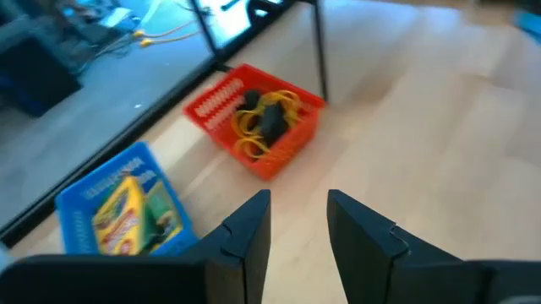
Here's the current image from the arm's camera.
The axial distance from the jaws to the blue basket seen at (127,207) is 17 cm.
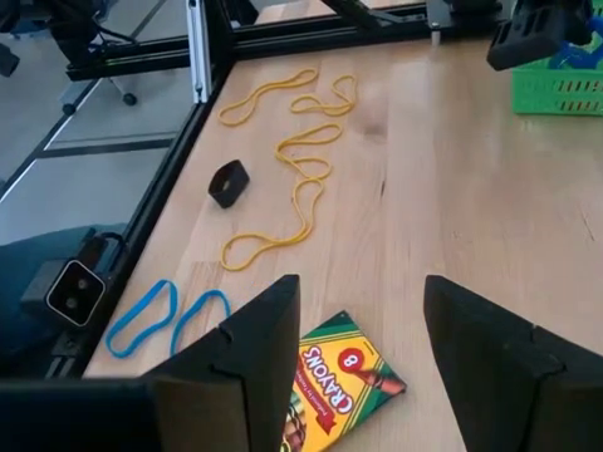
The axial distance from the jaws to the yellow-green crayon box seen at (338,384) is 12 cm.
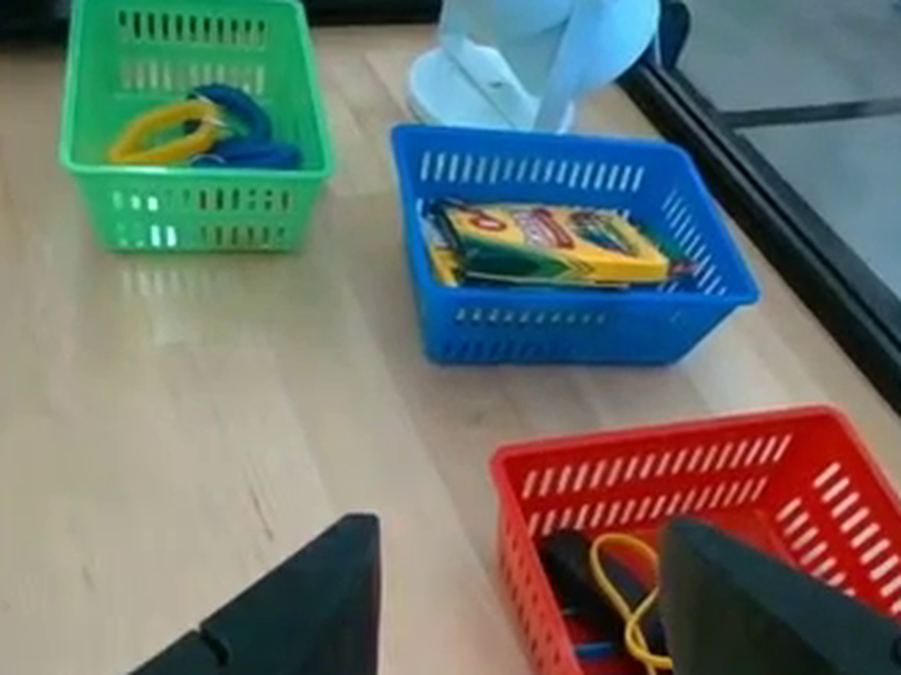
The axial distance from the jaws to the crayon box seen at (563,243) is 32 cm.
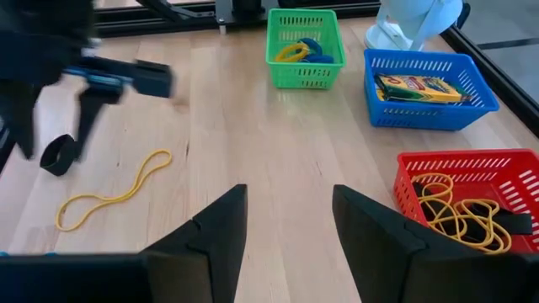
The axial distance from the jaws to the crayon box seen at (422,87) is 29 cm.
